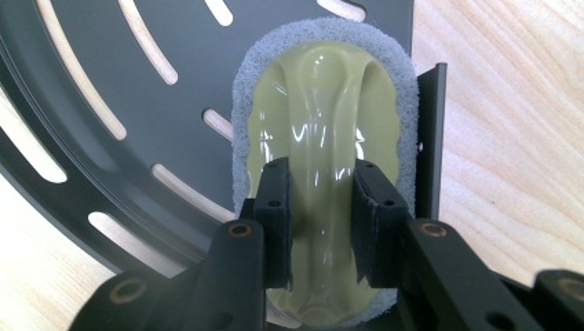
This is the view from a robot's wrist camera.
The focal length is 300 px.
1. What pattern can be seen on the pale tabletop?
The tabletop has a light wood grain pattern.
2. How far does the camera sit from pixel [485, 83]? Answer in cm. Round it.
approximately 15 centimeters
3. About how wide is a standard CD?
A standard CD is about 12 centimetres across.
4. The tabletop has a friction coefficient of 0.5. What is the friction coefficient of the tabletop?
The tabletop's friction coefficient is 0.5.
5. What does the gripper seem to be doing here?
Scrubbing a dark slotted rack
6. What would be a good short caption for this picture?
Gripper holding a green-handled sponge
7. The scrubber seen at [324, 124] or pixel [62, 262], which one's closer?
the scrubber seen at [324, 124]
